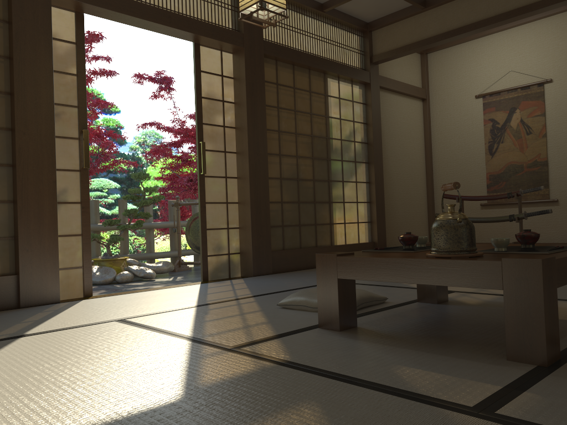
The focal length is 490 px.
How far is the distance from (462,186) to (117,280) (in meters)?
4.68

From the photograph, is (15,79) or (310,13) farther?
(310,13)

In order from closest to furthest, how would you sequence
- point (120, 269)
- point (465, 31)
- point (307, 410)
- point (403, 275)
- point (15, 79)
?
point (307, 410) < point (403, 275) < point (15, 79) < point (465, 31) < point (120, 269)

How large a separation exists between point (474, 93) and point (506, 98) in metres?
0.46

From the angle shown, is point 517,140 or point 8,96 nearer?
point 8,96

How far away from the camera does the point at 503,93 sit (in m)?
6.38

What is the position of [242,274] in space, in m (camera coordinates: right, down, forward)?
(-0.40, 0.61, 4.83)

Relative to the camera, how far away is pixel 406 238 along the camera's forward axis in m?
2.42

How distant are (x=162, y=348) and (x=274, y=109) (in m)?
3.54

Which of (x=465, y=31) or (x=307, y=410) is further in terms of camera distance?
(x=465, y=31)

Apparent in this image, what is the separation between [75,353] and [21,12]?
2.59m

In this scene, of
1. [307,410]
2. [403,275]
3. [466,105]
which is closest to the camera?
[307,410]

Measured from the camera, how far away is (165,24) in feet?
13.7

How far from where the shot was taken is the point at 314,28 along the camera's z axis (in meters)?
5.63

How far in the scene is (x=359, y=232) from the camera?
6.04m

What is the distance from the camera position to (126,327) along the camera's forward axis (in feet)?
8.23

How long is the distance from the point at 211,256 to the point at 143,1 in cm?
230

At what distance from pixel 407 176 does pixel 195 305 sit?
4475 millimetres

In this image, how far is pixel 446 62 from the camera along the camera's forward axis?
6972mm

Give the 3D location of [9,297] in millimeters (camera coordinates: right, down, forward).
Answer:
(-1843, 572, 3306)

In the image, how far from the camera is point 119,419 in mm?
1296

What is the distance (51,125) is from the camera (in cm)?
350

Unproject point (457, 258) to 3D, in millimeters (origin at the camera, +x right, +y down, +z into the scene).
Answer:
(656, 175, 1857)
